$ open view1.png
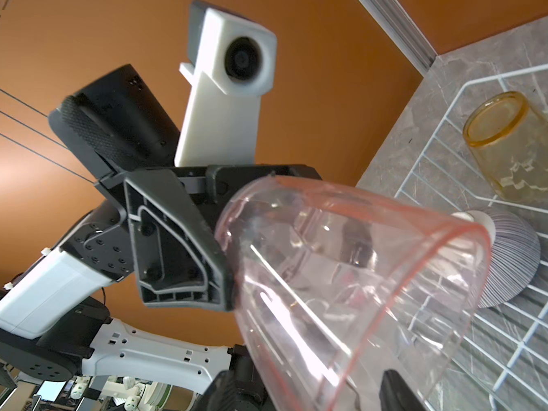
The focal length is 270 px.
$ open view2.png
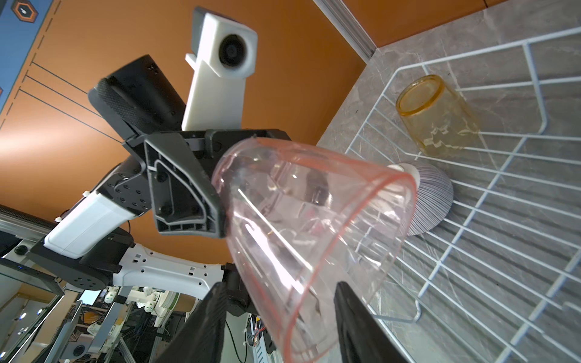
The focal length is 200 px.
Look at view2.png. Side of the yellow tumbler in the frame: right.
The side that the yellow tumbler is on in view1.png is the right.
